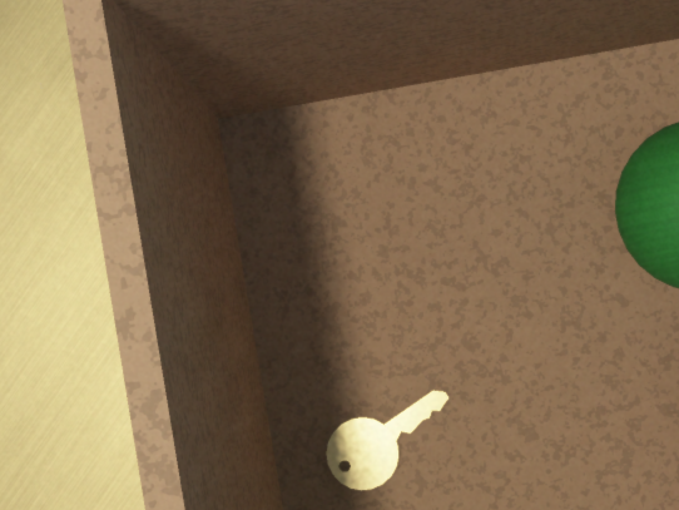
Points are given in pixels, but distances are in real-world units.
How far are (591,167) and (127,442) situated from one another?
0.19m

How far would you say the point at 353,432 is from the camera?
0.52 metres

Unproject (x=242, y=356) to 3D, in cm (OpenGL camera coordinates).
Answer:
(-3.0, -3.2, -47.6)

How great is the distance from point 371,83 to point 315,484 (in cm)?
13.9

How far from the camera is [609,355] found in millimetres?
524

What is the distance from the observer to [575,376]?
524 millimetres

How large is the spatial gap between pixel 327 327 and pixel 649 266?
11.3 centimetres

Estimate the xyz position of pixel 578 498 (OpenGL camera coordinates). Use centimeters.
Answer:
(8.2, -8.3, -52.2)

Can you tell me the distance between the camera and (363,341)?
52.7 cm

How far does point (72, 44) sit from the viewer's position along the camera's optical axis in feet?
1.03

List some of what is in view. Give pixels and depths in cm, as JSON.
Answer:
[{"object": "key", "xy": [375, 444], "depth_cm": 52.2}]

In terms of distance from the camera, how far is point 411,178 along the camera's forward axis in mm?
528

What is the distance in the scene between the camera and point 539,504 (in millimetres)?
523

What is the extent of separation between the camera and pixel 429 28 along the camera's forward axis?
1.402 feet
